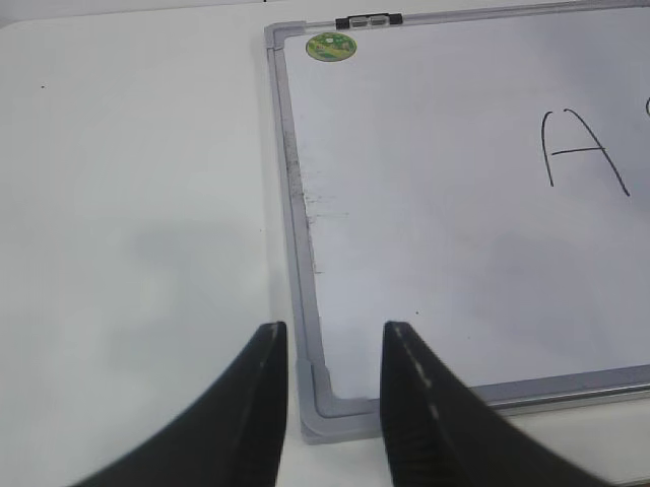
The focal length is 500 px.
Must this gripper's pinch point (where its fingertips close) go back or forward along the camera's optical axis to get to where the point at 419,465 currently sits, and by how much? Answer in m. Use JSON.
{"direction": "back", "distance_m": 0.040}

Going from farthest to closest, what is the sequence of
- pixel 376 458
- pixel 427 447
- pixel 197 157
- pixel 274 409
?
pixel 197 157 > pixel 376 458 > pixel 274 409 > pixel 427 447

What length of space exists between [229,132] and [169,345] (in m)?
0.22

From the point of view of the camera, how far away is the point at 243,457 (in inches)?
2.71

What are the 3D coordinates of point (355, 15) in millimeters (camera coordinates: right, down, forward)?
(35, -241, 574)

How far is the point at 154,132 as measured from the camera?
47.2cm

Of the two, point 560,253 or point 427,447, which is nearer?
point 427,447

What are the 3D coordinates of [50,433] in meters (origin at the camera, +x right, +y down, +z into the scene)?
(-0.166, 0.125, 0.304)

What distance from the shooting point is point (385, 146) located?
44.5 centimetres

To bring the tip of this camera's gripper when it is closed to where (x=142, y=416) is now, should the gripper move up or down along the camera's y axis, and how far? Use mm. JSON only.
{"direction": "down", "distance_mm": 81}

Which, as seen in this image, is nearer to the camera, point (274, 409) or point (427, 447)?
point (427, 447)

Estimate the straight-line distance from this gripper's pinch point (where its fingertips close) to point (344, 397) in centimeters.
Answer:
20.0

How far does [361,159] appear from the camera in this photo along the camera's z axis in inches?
17.15

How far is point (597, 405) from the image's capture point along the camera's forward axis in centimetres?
31.0

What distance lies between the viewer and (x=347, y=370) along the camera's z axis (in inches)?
12.51

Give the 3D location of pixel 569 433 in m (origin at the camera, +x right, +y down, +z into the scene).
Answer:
(0.145, 0.124, 0.301)

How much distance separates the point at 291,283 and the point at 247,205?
0.293ft

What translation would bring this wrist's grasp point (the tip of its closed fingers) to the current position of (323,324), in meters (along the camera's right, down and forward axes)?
(-0.004, 0.031, 0.218)

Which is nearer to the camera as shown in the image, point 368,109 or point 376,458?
point 376,458

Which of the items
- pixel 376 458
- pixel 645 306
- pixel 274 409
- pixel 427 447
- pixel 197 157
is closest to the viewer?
pixel 427 447

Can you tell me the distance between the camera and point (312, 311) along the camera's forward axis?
1.129 feet

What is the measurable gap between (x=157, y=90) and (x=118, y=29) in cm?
13.3

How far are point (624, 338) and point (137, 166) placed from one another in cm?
39.9

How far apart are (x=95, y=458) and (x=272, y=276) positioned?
0.513ft

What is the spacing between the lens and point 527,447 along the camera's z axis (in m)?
0.07

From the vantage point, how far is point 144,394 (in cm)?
31.8

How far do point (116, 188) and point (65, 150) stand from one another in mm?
75
